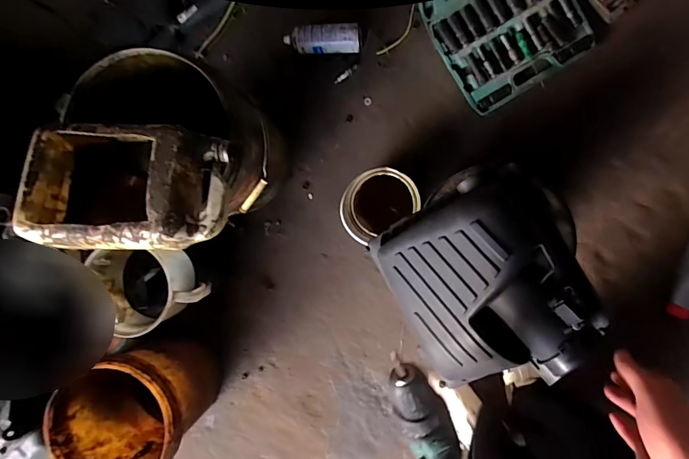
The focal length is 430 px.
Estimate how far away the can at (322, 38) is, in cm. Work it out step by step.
Edge pixels: (283, 38), (360, 38)
Actual span ≈ 18.5 cm
Span in pixels = 360 − 283 = 77 px
Depth = focal length × actual span / span in pixels = 430 × 18.5 / 77 = 103.3 cm
